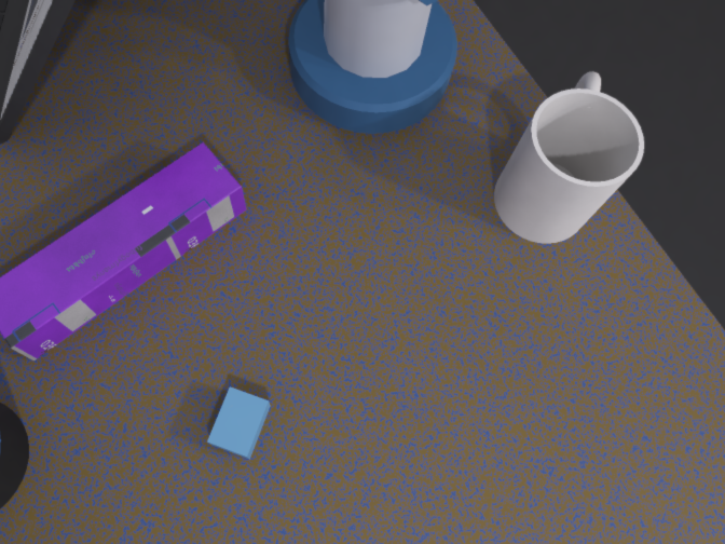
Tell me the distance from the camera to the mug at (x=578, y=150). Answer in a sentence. From the viewpoint of this photo, the mug at (x=578, y=150) is 457 mm away.
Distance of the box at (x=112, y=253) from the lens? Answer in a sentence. From where the picture was taken, the box at (x=112, y=253) is about 400 mm away.
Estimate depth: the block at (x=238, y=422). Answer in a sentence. Judging by eye, the block at (x=238, y=422) is 387 mm from the camera.
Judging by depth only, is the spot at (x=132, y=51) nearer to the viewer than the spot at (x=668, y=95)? yes
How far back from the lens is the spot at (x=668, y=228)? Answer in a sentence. The distance between the lens and the spot at (x=668, y=228) is 1303 mm.
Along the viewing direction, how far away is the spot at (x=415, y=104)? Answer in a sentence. From the viewpoint of this photo, the spot at (x=415, y=104) is 459 mm away.
